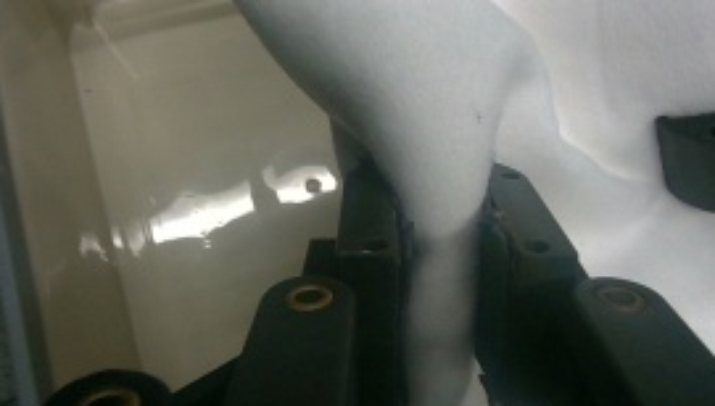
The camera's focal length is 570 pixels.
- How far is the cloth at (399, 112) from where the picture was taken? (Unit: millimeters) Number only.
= 84
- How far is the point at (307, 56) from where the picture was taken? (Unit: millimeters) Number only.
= 85
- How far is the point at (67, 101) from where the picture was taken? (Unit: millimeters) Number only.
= 244
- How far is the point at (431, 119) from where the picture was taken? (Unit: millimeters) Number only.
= 85
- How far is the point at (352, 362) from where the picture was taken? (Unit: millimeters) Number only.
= 62
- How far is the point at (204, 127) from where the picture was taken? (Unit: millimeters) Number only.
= 266
